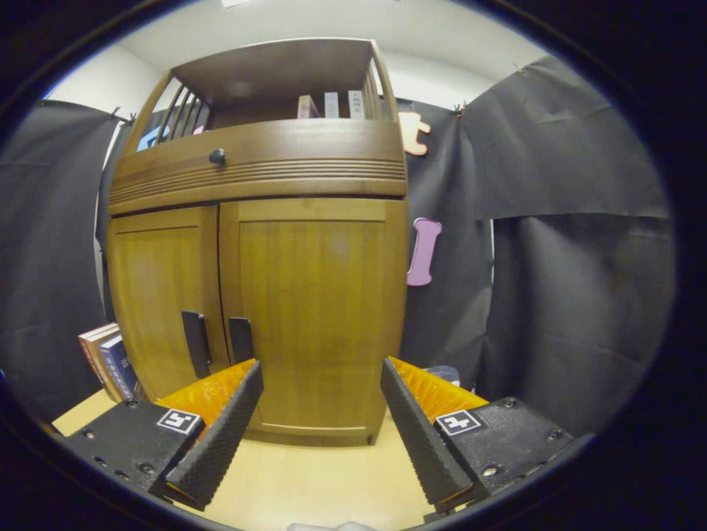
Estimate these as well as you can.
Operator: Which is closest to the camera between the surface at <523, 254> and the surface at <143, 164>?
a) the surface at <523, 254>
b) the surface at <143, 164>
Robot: b)
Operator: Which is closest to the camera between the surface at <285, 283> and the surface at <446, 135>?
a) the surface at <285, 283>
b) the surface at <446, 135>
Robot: a)
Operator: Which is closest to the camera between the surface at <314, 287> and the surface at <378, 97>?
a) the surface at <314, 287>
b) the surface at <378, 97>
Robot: a)
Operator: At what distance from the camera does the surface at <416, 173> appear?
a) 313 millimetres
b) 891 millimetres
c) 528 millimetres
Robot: b)
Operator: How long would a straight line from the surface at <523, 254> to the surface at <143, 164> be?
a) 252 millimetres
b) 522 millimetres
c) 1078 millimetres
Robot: c)
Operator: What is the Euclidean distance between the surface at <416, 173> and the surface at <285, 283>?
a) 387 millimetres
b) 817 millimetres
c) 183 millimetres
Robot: b)
